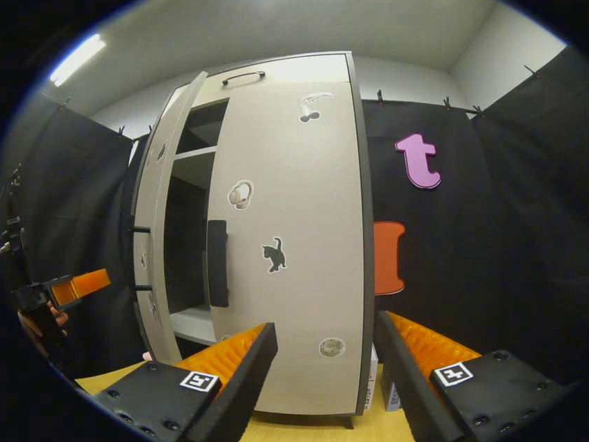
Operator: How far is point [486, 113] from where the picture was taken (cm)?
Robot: Roughly 64.7 centimeters
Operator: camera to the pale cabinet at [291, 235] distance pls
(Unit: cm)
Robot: Roughly 33.4 centimeters
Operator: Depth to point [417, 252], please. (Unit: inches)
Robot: Roughly 28.4 inches
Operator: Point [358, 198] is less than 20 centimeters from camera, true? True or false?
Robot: False
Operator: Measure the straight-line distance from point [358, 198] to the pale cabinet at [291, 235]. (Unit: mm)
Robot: Roughly 121 millimeters
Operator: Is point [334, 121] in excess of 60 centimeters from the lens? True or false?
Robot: False
